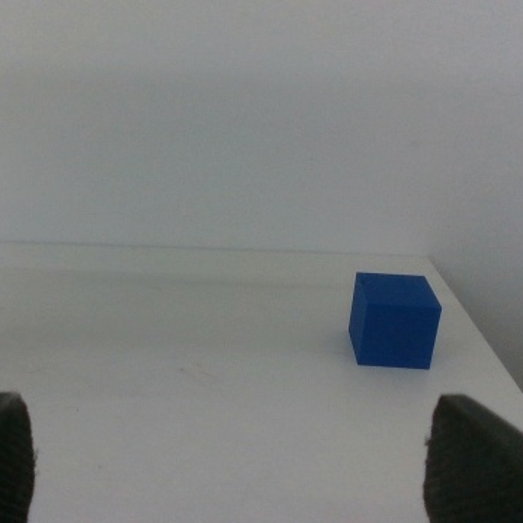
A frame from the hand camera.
Is the target, the blue cube at (x=394, y=307), left or right of where the fingers are? Reply in plain English. Answer: Right.
How far ahead of the fingertips, in the direction they point, is the blue cube at (x=394, y=307)? [cm] Reply in plain English. Answer: The blue cube at (x=394, y=307) is 32.7 cm ahead.
